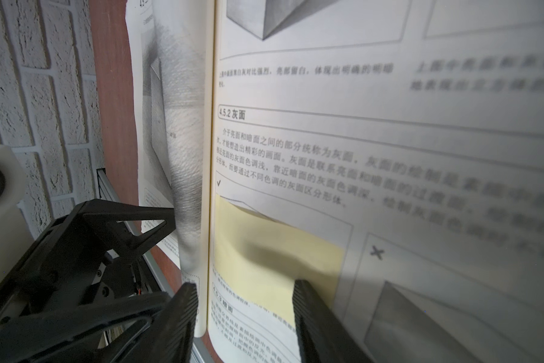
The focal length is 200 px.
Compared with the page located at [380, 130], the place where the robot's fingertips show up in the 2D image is lower.
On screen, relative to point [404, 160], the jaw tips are lower.
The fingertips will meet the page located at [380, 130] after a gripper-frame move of 1.7 in to the right, 2.8 in up and 0.1 in forward.
